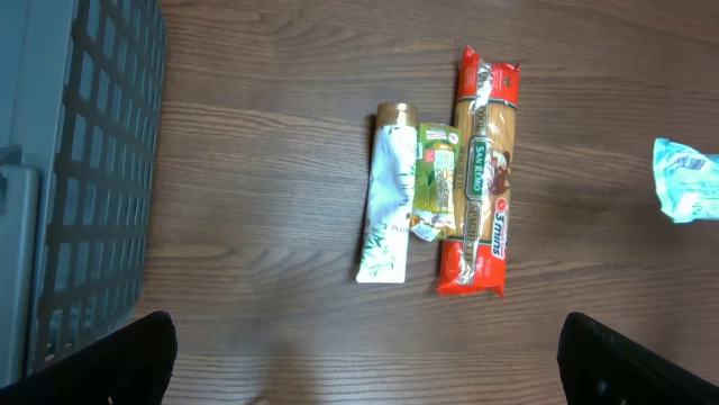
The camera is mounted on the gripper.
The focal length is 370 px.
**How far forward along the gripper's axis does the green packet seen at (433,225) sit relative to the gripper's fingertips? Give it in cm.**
30.2

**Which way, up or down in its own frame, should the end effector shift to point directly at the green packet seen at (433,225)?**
down

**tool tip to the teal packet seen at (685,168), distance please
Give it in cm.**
38.8

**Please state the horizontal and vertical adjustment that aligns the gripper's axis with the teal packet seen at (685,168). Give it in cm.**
right: 29.9 and down: 4.5

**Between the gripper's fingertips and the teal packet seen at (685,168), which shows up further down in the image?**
the gripper's fingertips

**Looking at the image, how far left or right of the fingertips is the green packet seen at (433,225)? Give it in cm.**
right: 8.4

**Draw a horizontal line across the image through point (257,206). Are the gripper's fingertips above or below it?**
below

